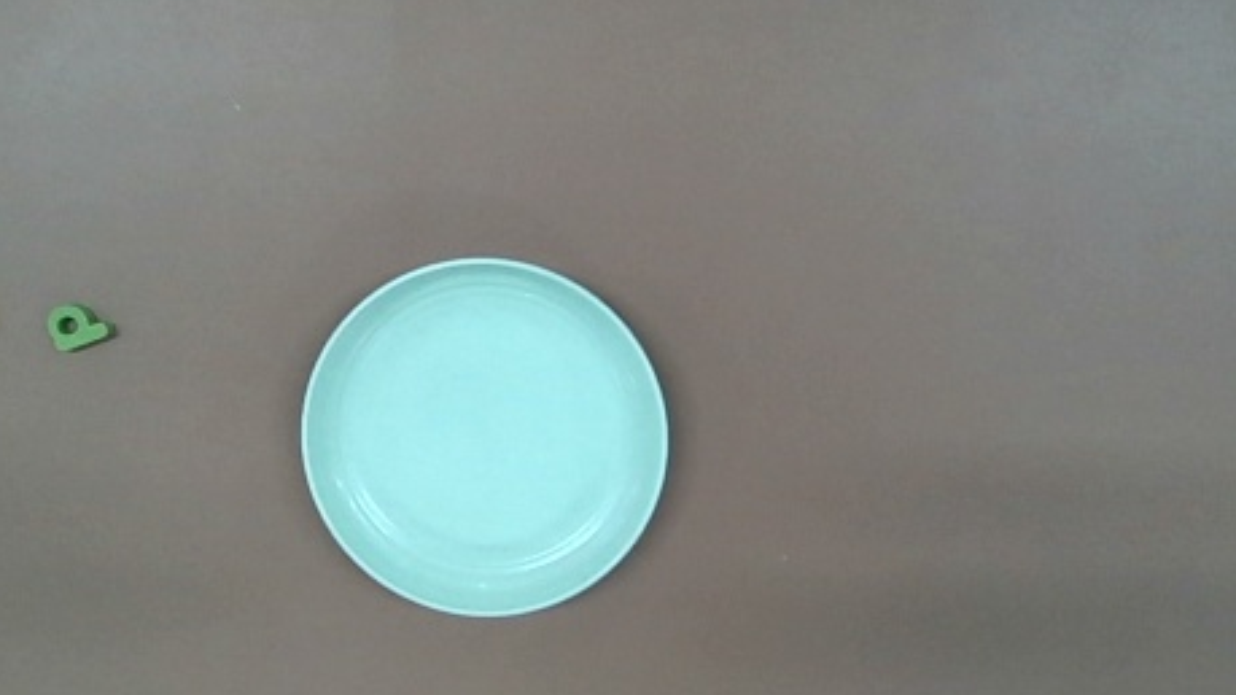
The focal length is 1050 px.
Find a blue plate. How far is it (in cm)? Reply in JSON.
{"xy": [483, 418], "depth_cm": 58.4}
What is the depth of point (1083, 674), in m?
0.600
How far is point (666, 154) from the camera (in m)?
0.560
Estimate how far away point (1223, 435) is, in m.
0.574
